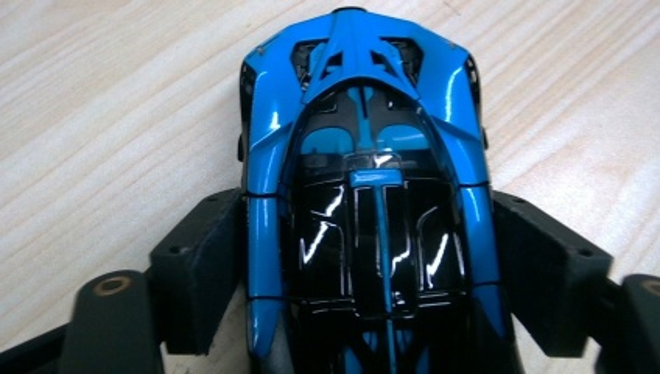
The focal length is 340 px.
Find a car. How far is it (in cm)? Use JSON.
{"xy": [377, 299], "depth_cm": 7.0}
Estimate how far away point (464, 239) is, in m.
0.075
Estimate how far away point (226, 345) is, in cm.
9.3
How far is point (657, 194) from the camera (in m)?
0.113
